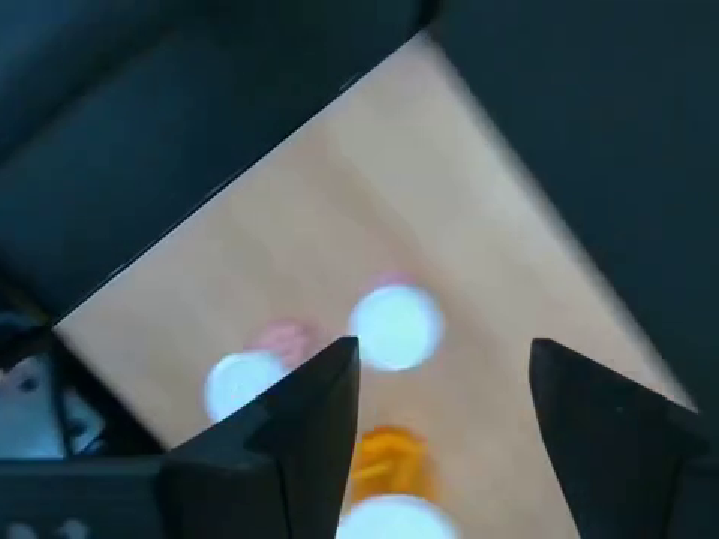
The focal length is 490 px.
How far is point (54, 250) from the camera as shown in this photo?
0.855ft

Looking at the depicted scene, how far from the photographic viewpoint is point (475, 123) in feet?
0.657

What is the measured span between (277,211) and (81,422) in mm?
146

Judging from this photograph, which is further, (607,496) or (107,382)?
(107,382)

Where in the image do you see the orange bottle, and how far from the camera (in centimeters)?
(391, 448), 21.4 centimeters

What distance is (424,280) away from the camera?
0.210 meters

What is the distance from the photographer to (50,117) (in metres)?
0.251

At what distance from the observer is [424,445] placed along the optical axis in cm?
22.0

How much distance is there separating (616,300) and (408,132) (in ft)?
0.494

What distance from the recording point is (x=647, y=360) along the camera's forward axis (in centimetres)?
21.3

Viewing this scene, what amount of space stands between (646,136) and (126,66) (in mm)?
265

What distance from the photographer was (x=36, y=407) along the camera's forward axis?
23.8 cm

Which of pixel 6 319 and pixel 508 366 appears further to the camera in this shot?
pixel 6 319

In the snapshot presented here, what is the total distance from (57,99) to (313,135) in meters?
0.138

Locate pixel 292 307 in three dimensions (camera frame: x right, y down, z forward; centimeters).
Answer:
(-2.8, 1.7, 21.4)

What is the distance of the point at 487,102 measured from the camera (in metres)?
0.241

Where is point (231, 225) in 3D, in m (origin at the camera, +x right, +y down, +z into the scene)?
(-0.053, -0.019, 0.211)
